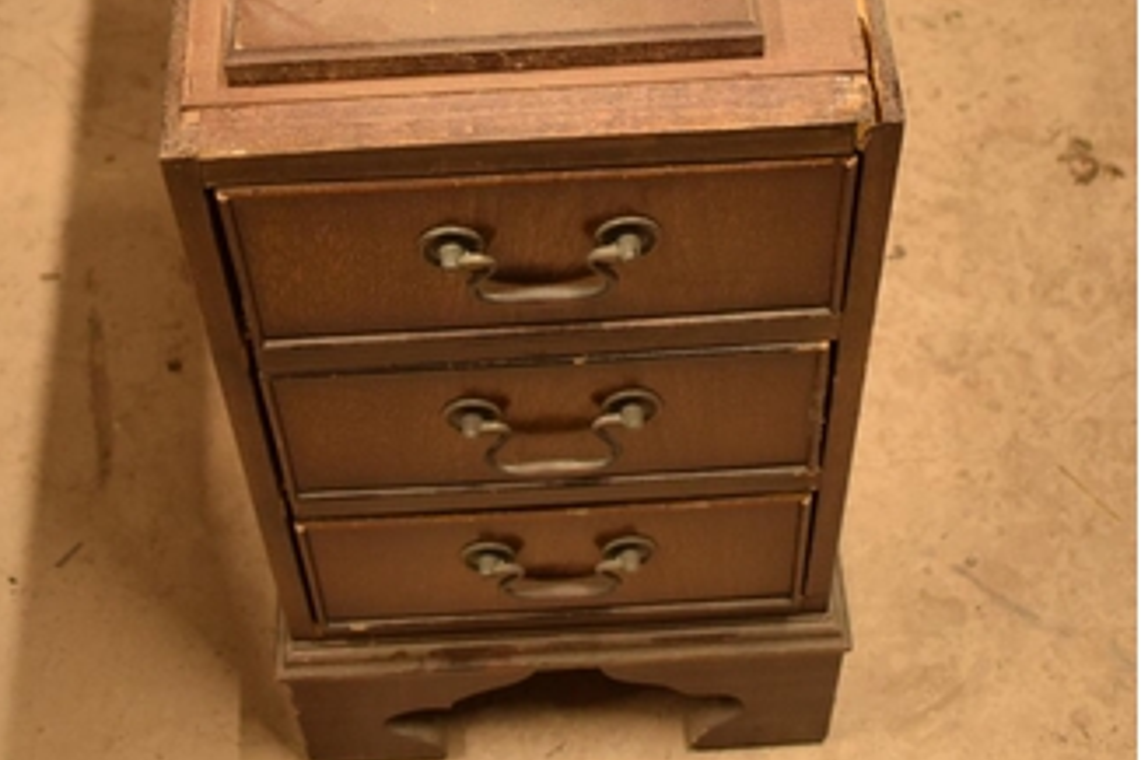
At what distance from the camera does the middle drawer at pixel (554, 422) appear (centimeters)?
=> 150.9 cm.
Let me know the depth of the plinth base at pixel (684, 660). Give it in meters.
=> 1.663 m.
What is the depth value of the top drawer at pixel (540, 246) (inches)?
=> 55.1 in.
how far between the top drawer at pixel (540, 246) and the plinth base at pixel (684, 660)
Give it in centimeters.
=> 37.3 cm.
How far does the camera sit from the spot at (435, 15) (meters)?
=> 1.368 m.
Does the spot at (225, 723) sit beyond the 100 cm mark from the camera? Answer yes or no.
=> Yes.
